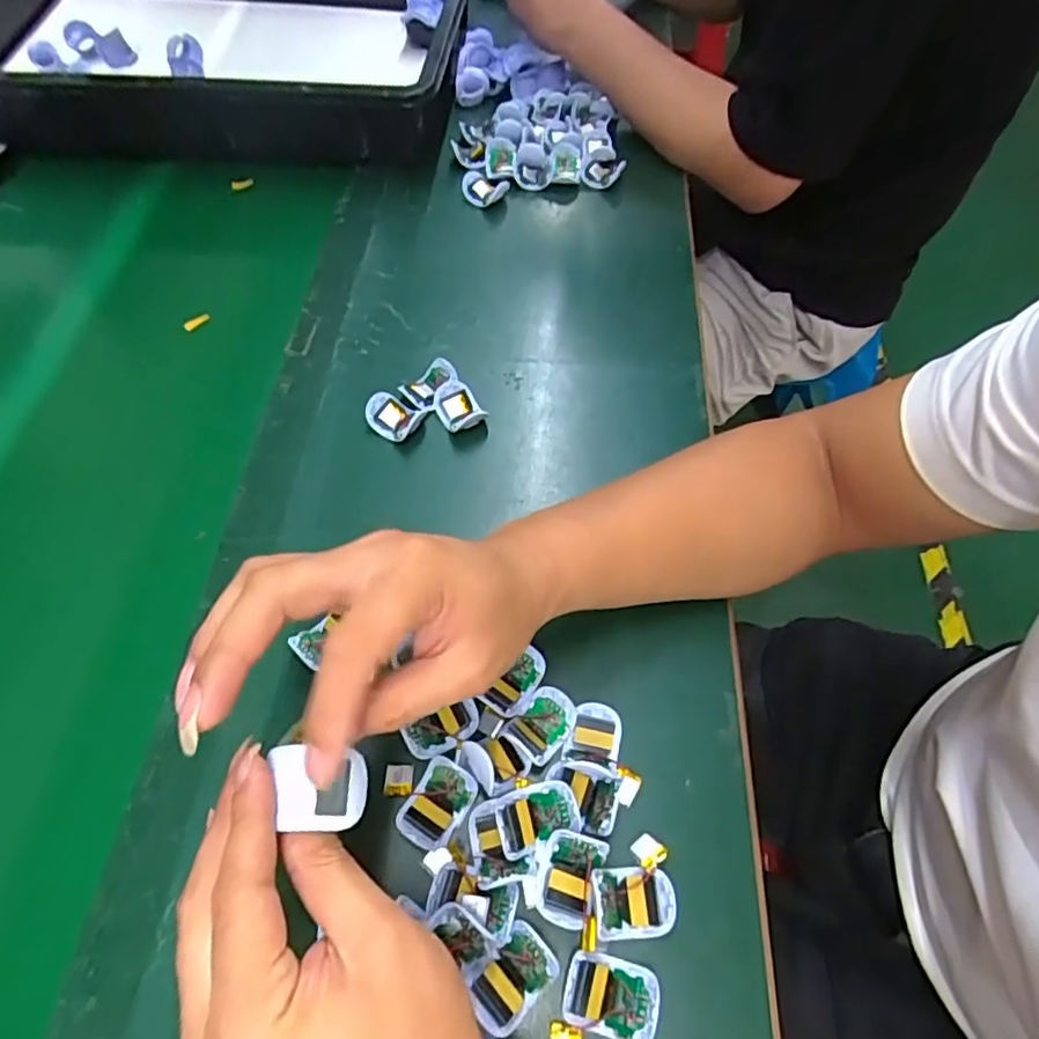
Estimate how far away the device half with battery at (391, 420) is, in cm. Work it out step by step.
Edge pixels: (365, 404), (415, 431)
Real span ≈ 4.2 cm
Apparent span = √((415 - 365)² + (431 - 404)²) = 57 px
Focal length ≈ 650 px
Distance = focal length × real span / apparent span = 650 × 4.2 / 57 = 47.9 cm
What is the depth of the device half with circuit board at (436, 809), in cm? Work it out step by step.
Edge pixels: (462, 767), (412, 843)
Real span ≈ 4.7 cm
Apparent span = √((462 - 412)² + (843 - 767)²) = 91 px
Distance = focal length × real span / apparent span = 650 × 4.7 / 91 = 33.6 cm
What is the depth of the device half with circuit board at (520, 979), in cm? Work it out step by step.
Edge pixels: (543, 939), (479, 1022)
Real span ≈ 4.9 cm
Apparent span = √((543 - 479)² + (1022 - 939)²) = 105 px
Distance = focal length × real span / apparent span = 650 × 4.9 / 105 = 30.3 cm
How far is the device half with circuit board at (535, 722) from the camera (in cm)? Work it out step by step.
Edge pixels: (569, 698), (524, 749)
Real span ≈ 3.8 cm
Apparent span = √((569 - 524)² + (749 - 698)²) = 68 px
Distance = focal length × real span / apparent span = 650 × 3.8 / 68 = 36.3 cm
